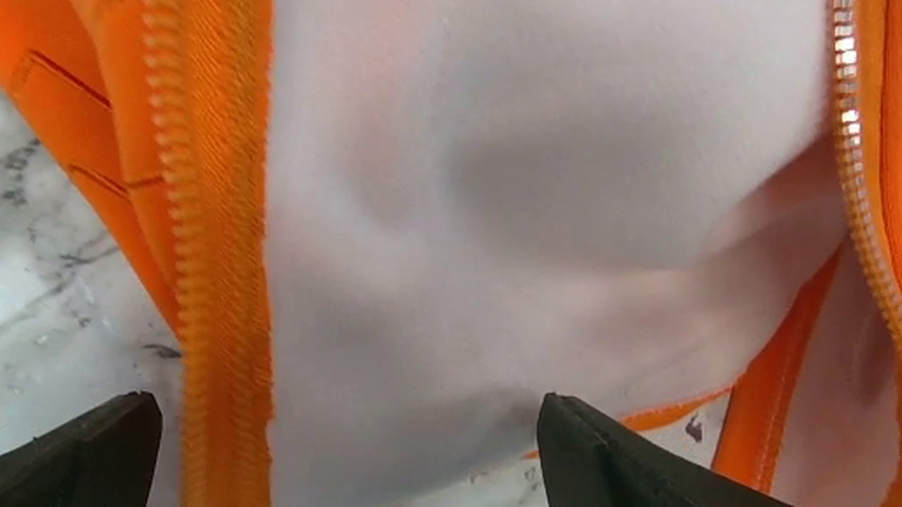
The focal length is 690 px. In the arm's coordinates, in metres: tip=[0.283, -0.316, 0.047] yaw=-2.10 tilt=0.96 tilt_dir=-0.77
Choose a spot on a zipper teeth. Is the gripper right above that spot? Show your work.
Zipper teeth: at (850, 120)
Where the gripper would land: (346, 413)
Error right in the image ≈ 0.076 m
Error up in the image ≈ 0.054 m
Image right, in the arm's axes = (cos(yaw), sin(yaw)) = (cos(-2.10), sin(-2.10)) = (-0.505, -0.863)
Image up, in the arm's axes = (-sin(yaw), cos(yaw)) = (0.863, -0.505)
Move = error right * image right + error up * image up = 0.076 * (-0.505, -0.863) + 0.054 * (0.863, -0.505) = (0.008, -0.093) m
Target = tip + move = (0.283, -0.316) + (0.008, -0.093) = (0.291, -0.409) m
Length of the move = sqrt(0.008^2 + (-0.093)^2) = 0.093 m
Lined up (within 0.02 m)? 0.093 >= 0.02, so no
